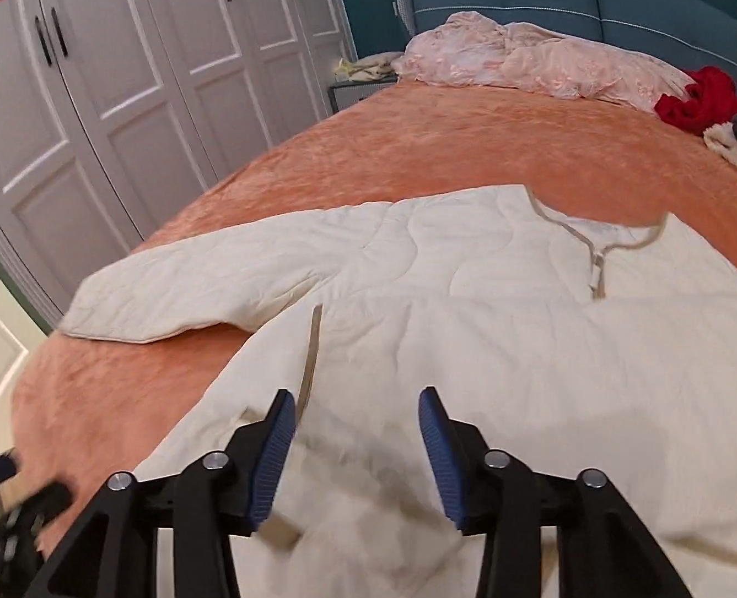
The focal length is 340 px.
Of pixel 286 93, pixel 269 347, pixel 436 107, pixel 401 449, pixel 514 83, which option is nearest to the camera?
pixel 401 449

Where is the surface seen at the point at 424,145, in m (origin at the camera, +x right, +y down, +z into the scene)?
(0.105, -0.281, 0.571)

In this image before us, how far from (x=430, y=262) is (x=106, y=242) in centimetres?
112.4

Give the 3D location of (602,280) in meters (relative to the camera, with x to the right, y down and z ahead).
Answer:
(0.204, -0.018, 0.244)

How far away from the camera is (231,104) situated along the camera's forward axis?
1168mm

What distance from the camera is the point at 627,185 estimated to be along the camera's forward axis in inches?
14.97

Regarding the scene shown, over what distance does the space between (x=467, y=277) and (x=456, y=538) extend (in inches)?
7.74

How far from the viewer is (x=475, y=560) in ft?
0.416

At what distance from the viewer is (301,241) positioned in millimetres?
341

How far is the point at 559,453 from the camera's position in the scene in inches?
6.28

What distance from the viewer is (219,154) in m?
1.203

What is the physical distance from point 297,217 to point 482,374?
27.7 centimetres

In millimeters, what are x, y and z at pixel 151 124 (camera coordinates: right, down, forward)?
(-760, -630, 902)

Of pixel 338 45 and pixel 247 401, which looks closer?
pixel 247 401

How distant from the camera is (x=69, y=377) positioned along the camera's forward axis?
290mm

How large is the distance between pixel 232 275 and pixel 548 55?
124.3 centimetres

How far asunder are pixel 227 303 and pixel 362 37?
80.24 inches

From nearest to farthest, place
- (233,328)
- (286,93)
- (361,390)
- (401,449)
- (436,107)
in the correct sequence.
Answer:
(401,449), (361,390), (233,328), (436,107), (286,93)

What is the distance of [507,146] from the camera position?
20.52 inches

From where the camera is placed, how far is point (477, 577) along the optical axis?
11.9 centimetres

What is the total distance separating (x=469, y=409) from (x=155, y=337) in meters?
0.306

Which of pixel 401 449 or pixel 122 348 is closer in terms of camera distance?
pixel 401 449
